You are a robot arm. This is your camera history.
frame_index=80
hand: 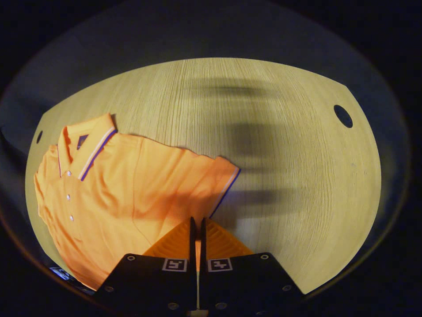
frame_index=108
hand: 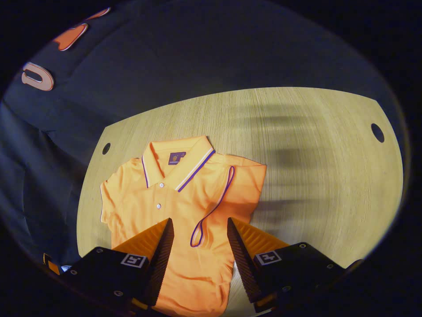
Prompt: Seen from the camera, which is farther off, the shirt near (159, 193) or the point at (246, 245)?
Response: the shirt near (159, 193)

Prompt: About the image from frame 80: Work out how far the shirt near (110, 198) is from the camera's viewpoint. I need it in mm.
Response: 139 mm

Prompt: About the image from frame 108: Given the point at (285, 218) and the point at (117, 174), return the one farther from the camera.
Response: the point at (117, 174)

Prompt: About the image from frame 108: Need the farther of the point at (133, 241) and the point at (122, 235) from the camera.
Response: the point at (122, 235)

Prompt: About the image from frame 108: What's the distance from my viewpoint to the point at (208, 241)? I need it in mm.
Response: 181 mm

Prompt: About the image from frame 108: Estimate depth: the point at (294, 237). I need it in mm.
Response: 151 mm

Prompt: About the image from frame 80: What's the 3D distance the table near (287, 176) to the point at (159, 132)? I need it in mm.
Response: 163 mm

